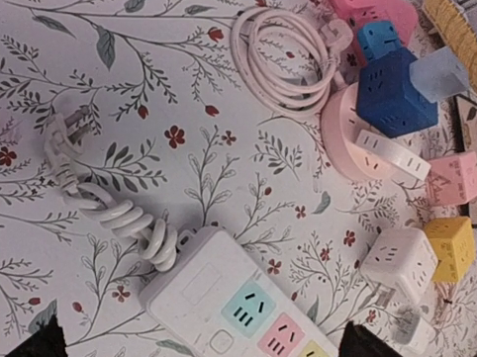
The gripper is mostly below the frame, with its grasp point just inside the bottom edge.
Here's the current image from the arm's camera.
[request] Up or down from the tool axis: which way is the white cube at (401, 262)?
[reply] Down
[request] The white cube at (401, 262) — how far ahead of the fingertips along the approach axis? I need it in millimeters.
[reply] Approximately 145 millimeters
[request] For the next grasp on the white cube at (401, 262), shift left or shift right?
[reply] Right
